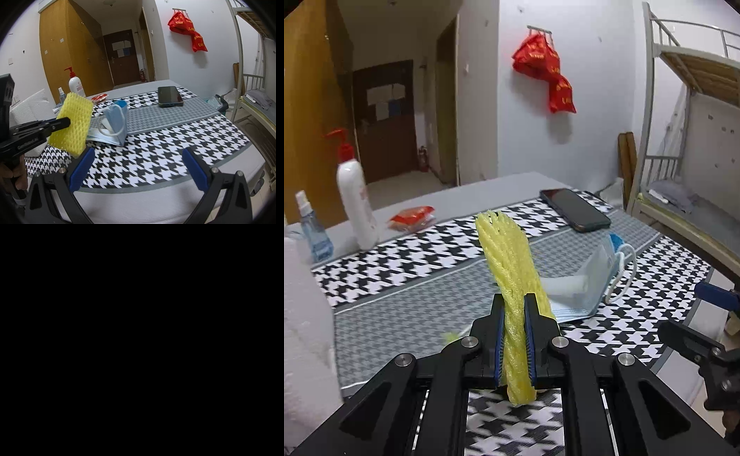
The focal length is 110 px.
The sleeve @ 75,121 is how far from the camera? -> 17.3 cm
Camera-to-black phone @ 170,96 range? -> 33.1 cm
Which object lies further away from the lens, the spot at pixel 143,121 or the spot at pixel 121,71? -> the spot at pixel 121,71
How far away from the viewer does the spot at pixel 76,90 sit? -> 39.2 cm
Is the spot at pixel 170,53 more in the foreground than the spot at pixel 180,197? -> nope
